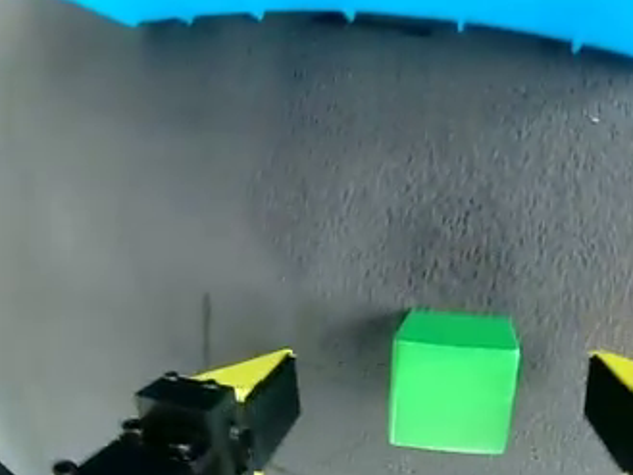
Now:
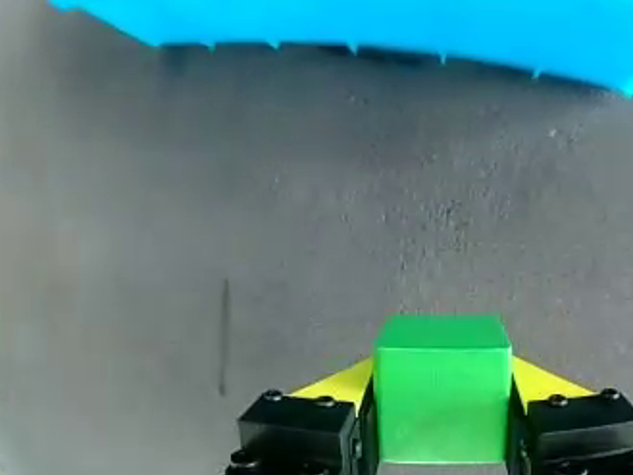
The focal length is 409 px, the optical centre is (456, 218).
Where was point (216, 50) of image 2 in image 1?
[196, 27]
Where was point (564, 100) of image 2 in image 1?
[608, 82]
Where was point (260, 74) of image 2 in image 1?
[247, 50]
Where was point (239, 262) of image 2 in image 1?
[225, 268]
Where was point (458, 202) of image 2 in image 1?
[479, 203]
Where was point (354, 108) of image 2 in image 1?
[354, 88]
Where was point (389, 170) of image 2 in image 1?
[395, 162]
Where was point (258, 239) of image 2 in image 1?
[245, 242]
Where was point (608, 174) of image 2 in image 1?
out of view
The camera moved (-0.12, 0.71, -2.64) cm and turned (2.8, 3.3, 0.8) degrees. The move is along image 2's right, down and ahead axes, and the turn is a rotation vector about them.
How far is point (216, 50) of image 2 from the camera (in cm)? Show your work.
Match in image 1: (196, 27)
Lens distortion: too large to triangulate
Depth by eye ~ 14.6 cm
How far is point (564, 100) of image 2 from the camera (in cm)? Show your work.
Match in image 1: (608, 82)
Lens distortion: too large to triangulate
Depth by eye ~ 14.4 cm
